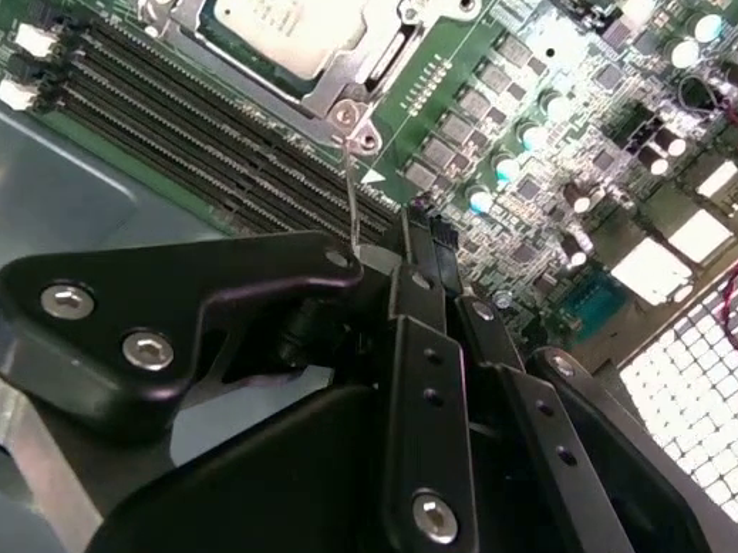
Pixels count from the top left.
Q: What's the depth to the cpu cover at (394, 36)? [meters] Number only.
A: 0.180
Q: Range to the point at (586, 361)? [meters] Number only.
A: 0.216
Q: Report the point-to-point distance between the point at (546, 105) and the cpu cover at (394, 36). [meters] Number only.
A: 0.056
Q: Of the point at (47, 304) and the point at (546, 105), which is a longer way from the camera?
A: point at (546, 105)
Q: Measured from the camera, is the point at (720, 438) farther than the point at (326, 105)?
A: no
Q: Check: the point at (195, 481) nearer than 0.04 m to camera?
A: no
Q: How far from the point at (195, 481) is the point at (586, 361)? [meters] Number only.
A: 0.185
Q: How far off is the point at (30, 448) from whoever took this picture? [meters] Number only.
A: 0.071
